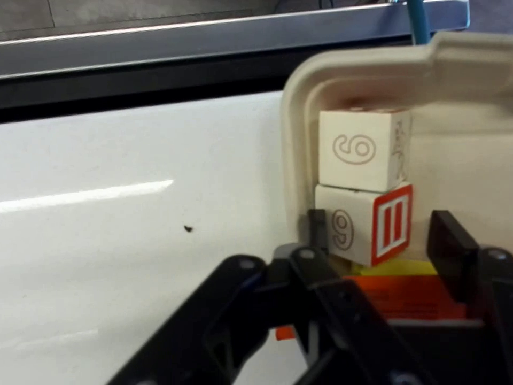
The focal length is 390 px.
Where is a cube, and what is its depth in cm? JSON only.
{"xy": [368, 215], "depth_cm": 14.7}
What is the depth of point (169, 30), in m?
0.212
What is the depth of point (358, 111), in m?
0.148
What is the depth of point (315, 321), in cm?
10.2
